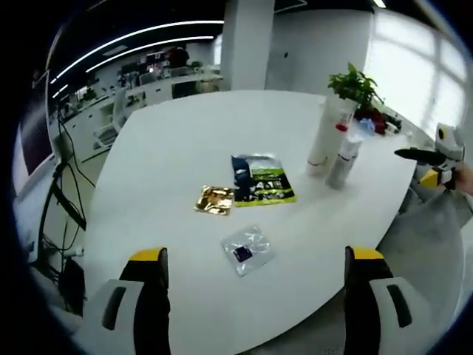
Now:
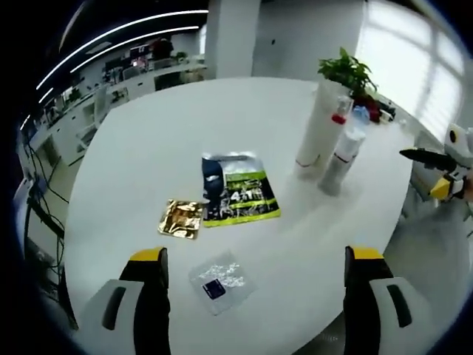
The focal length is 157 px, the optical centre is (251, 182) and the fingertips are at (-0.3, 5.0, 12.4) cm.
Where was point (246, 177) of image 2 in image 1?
[268, 172]
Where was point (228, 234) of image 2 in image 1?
[254, 212]
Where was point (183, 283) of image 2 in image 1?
[215, 250]
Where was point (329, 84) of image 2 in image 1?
[335, 99]
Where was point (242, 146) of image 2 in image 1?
[262, 148]
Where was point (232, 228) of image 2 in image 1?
[258, 208]
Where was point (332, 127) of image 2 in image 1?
[336, 134]
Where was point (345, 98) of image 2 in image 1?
[348, 111]
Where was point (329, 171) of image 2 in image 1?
[334, 168]
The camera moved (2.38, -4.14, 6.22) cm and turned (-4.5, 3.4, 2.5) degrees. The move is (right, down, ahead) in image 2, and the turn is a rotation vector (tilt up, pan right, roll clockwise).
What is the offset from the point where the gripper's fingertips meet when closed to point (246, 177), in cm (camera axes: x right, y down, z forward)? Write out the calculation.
In image 1: (268, 172)
Lens distortion: small
Without the rotation = (268, 172) rotated by (4.5, -3.4, -2.5) degrees = (258, 159)
Shift in y = 159 - 177 = -18 px
Pixels from centre = 159 - 182 = -23 px
Depth = (focal length · move down - pixels from centre · move ahead) / shift = (157 · (-4.14) - (-23) · 6.22) / (-18) = (-649.98 - (-143.06)) / (-18) = -506.92 / (-18) = 28.2 cm
Right of the camera = (x - centre x) · depth / focal length = (246 - 251) · 28.2 / 157 = -0.9 cm
Down from the camera = (y - centre y) · depth / focal length = (177 - 182) · 28.2 / 157 = -0.9 cm
Offset = (right, down, depth) - fingertips = (-0.9, -0.9, 28.2) - (-0.3, 5.0, 12.4) = (-0.6, -5.9, 15.8) cm
Between the fingers? no
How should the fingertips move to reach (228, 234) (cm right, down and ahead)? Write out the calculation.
In image 1: (254, 212)
Lens distortion: small
Without the rotation = (254, 212) rotated by (4.5, -3.4, -2.5) degrees = (246, 199)
Shift in y = 199 - 234 = -35 px
Pixels from centre = 199 - 182 = 17 px
Depth = (focal length · move down - pixels from centre · move ahead) / shift = (157 · (-4.14) - 17 · 6.22) / (-35) = (-649.98 - 105.74) / (-35) = -755.72 / (-35) = 21.6 cm
Right of the camera ≈ -3.4 cm
Down from the camera ≈ 7.5 cm
Offset = (right, down, depth) - fingertips = (-3.4, 7.5, 21.6) - (-0.3, 5.0, 12.4) = (-3.1, 2.5, 9.2) cm
Between the fingers? no
